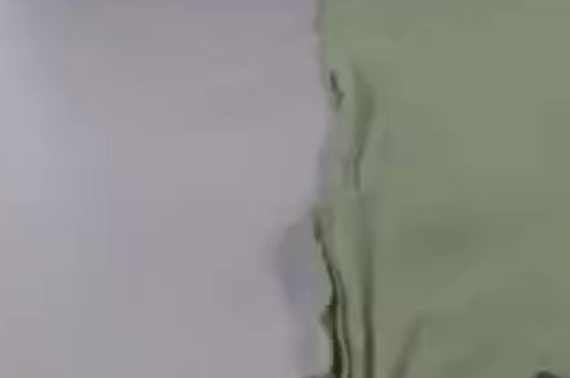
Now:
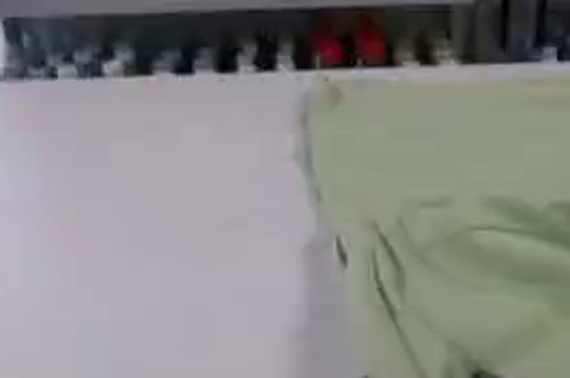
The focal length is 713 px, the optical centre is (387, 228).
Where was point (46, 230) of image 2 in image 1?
[94, 105]
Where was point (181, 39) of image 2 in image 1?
out of view
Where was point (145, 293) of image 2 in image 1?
[172, 146]
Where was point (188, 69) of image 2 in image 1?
out of view
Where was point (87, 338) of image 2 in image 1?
[131, 175]
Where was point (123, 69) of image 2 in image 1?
out of view
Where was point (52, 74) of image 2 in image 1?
out of view
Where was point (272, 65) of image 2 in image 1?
out of view
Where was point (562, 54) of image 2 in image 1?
out of view
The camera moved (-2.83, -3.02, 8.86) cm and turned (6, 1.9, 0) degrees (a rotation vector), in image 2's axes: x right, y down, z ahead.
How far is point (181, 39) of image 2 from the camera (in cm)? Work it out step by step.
In image 1: out of view, so can't triangulate
Depth ~ 137.7 cm
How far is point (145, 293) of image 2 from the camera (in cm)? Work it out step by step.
In image 1: (172, 146)
Lens distortion: small
With the camera's turn undone = (172, 146) rotated by (-6, -1.9, 0) degrees = (147, 221)
Disparity in y = 221 - 293 = -72 px
Pixels from centre = 221 - 228 = -7 px
Depth = (focal length * move down - pixels from centre * move ahead) / disparity = (713 * (-3.02) - (-7) * 8.86) / (-72) = (-2153.26 - (-62.02)) / (-72) = -2091.24 / (-72) = 29.0 cm
